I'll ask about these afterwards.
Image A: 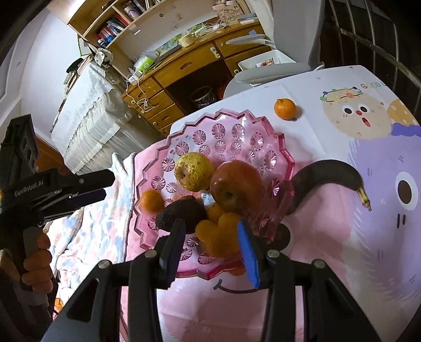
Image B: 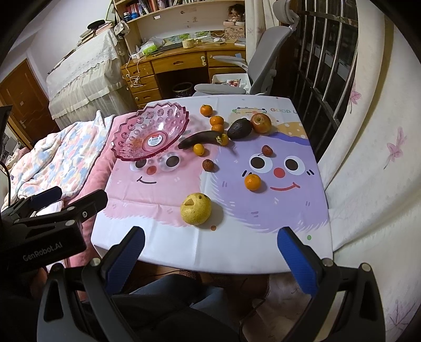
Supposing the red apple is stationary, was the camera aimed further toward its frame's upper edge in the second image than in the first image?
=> no
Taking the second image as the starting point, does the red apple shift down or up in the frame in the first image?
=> down
